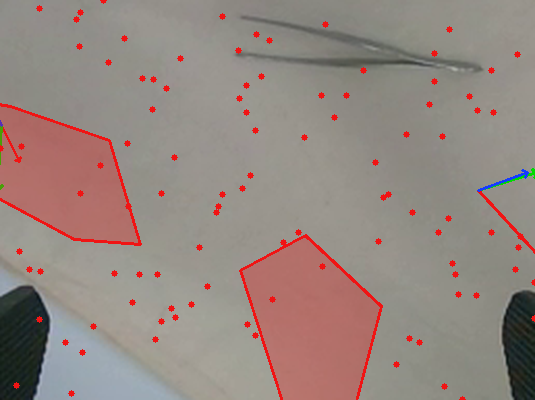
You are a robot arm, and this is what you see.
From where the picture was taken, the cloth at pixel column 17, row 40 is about 347 mm away.
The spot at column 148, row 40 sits 343 mm from the camera.
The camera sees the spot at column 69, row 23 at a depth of 343 mm.
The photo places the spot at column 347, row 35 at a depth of 338 mm.
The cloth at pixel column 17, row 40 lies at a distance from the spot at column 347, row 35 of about 141 mm.
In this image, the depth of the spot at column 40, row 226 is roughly 379 mm.
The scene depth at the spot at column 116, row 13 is 340 mm.
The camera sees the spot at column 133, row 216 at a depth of 374 mm.
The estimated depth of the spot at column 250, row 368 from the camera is 402 mm.
